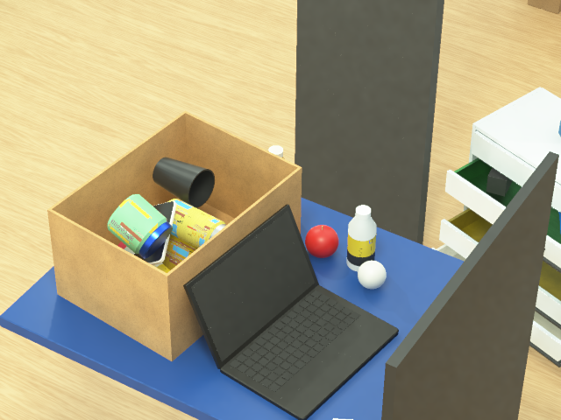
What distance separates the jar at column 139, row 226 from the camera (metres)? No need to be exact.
~2.9 m
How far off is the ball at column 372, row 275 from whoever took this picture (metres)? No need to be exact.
~3.0 m
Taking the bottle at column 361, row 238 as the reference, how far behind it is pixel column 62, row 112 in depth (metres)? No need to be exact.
~1.8 m
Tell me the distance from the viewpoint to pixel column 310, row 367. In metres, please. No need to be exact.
~2.9 m
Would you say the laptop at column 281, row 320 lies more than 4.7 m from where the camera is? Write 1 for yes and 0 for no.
0
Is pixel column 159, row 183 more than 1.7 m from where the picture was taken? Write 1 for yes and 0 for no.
1
